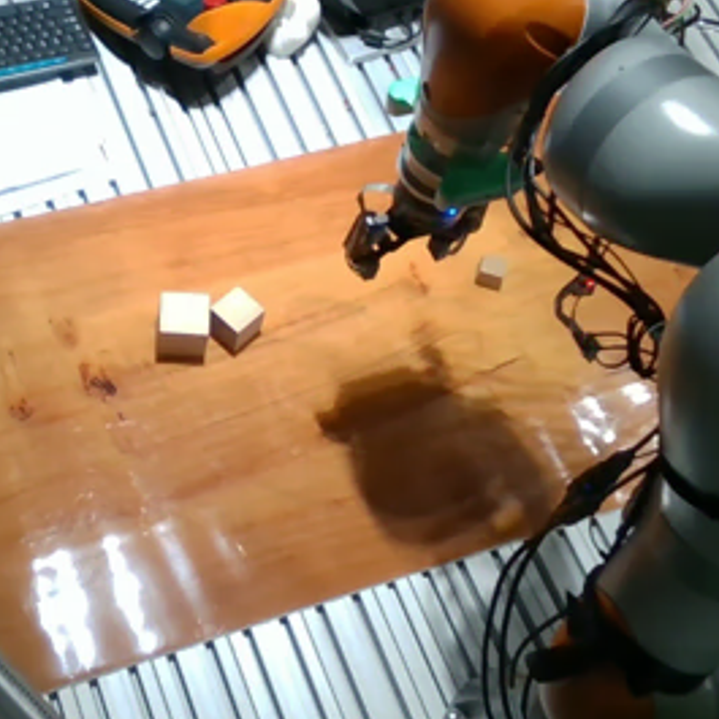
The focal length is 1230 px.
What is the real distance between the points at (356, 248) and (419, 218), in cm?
8.4
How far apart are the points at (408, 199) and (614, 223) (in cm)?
36.6
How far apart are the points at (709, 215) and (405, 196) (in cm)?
41.7
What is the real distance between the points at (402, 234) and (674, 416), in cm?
52.6
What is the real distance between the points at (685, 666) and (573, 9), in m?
0.509
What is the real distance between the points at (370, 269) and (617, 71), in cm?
46.9
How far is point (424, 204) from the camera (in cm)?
119.4
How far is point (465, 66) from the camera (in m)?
0.993
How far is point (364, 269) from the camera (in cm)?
131.1
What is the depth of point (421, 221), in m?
1.214
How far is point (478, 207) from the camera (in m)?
1.267
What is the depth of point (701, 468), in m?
0.783
